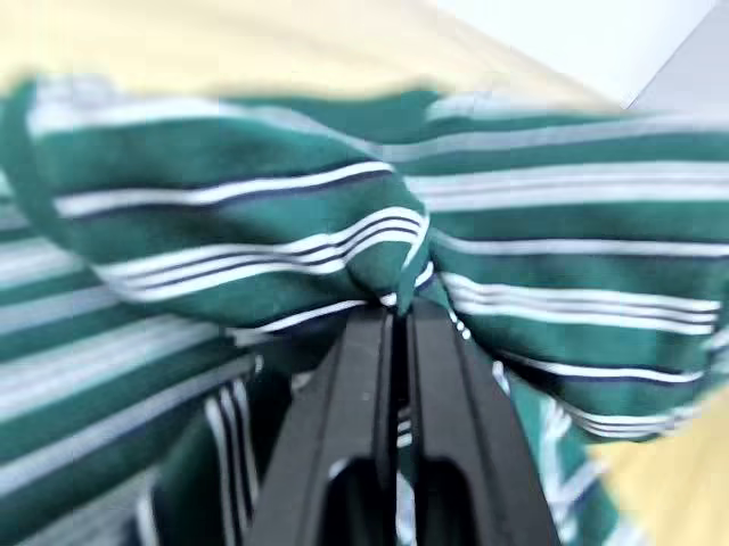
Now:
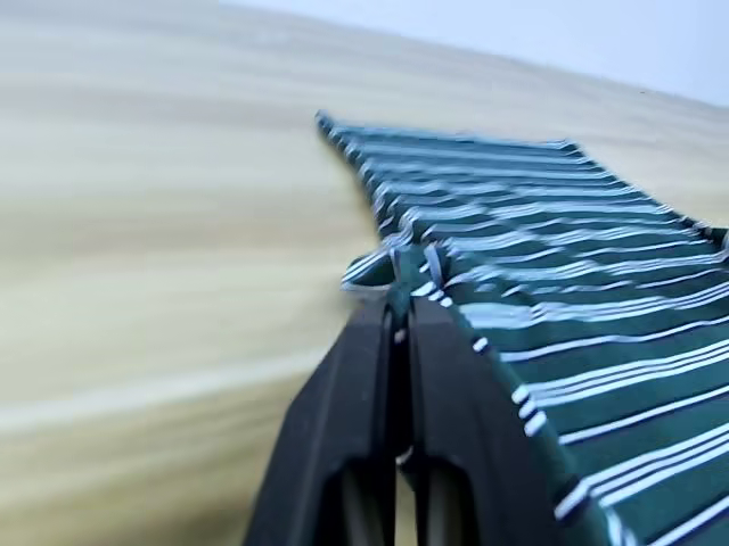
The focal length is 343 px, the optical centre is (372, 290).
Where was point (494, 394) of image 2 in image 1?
on the gripper
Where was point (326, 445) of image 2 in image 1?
on the gripper
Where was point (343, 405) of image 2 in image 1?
on the gripper
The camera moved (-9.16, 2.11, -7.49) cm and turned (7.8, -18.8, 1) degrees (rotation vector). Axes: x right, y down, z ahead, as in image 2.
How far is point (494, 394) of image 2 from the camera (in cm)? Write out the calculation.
Match in image 1: it moves with the camera, so can't triangulate
Depth by eye ~ 6.3 cm
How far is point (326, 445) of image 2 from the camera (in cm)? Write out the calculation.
Match in image 1: it moves with the camera, so can't triangulate
Depth by eye ~ 5.8 cm
